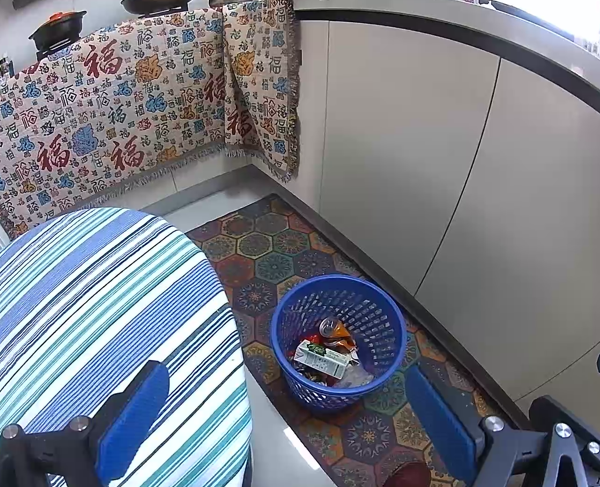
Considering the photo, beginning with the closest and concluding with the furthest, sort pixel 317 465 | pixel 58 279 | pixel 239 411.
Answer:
pixel 239 411
pixel 58 279
pixel 317 465

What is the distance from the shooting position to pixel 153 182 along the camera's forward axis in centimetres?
95.8

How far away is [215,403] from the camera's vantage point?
0.22 meters

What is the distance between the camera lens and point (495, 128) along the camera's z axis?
370mm

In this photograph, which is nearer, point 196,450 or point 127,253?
point 196,450

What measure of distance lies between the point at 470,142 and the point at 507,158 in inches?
2.98

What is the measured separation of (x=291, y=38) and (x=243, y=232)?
0.68 metres

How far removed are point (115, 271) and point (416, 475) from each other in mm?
685

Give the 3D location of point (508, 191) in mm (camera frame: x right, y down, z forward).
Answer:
(363, -102, 395)

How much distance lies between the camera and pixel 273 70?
71.9cm

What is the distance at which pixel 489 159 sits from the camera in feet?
1.33

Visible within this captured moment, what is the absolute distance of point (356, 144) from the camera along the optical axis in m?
0.67

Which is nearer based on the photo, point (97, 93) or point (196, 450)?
point (196, 450)

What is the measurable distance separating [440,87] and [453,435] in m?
0.54

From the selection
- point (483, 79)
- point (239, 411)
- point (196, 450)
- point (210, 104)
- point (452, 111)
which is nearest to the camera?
point (196, 450)

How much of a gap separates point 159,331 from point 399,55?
610 mm

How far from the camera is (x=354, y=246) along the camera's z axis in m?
0.87

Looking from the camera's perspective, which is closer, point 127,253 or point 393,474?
point 127,253

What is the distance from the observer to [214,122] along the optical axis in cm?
96.6

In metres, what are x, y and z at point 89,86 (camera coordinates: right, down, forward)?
(-0.621, -0.506, 0.589)

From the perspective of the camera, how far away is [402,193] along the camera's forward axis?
614 millimetres

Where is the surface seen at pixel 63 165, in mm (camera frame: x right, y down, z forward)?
(-761, -284, 667)

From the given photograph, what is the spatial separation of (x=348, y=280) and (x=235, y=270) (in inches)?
17.26
